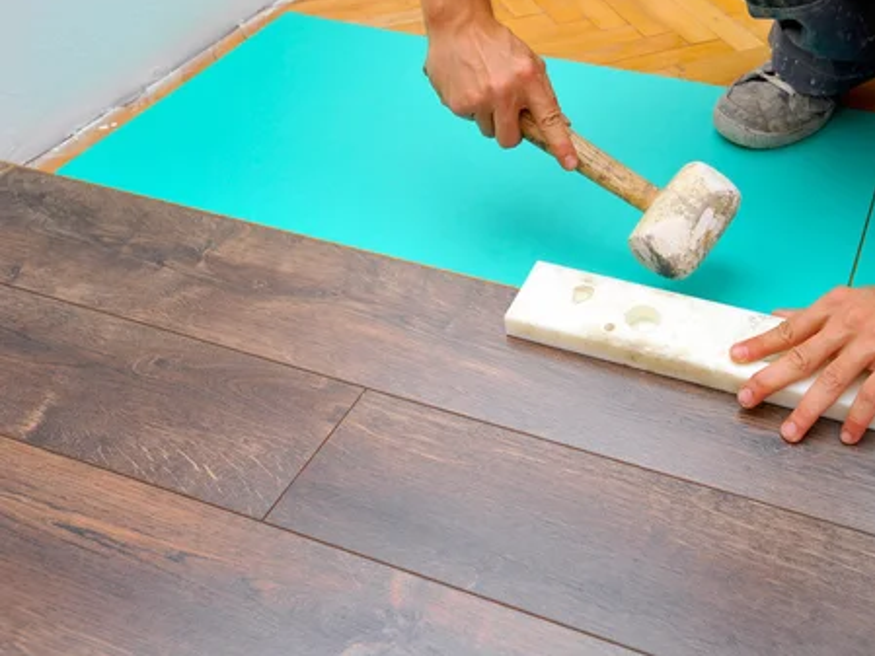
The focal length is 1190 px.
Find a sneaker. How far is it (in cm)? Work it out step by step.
Position in the image: (768, 111)
Endpoints: (716, 111), (833, 111)
Size in pixels = 833 - 716 = 117 px
Real size ≈ 11.0 cm
Depth = focal length * real size / size in pixels = 1190 * 11.0 / 117 = 111.9 cm
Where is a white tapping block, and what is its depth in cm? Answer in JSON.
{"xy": [661, 337], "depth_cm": 85.5}
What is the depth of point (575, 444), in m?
0.816
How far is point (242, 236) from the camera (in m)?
0.971
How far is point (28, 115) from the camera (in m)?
1.145
